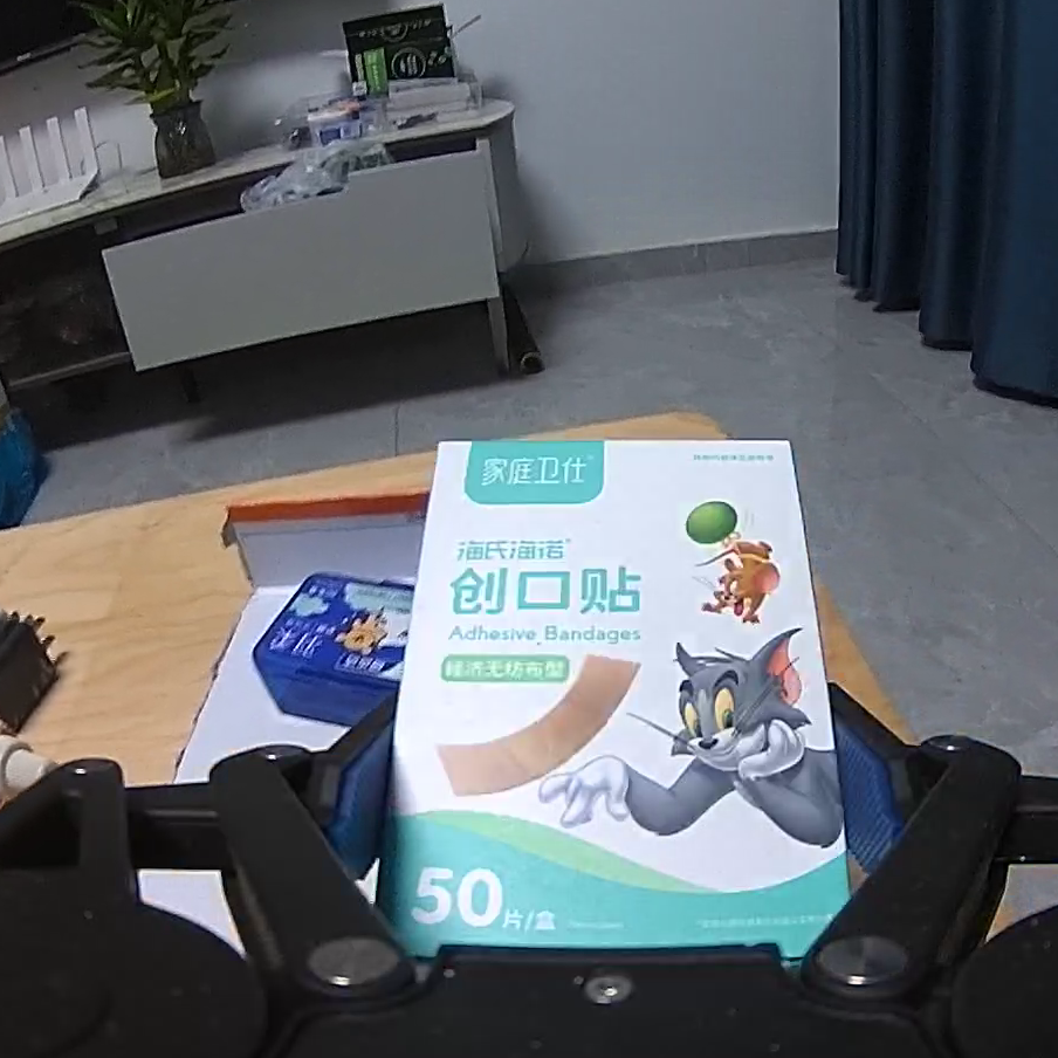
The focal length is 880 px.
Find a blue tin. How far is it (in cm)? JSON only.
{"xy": [341, 639], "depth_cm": 32.7}
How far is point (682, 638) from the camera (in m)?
0.13
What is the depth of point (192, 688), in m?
0.36
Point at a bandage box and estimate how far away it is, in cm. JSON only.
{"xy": [622, 686], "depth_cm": 12.1}
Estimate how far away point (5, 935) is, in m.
0.05
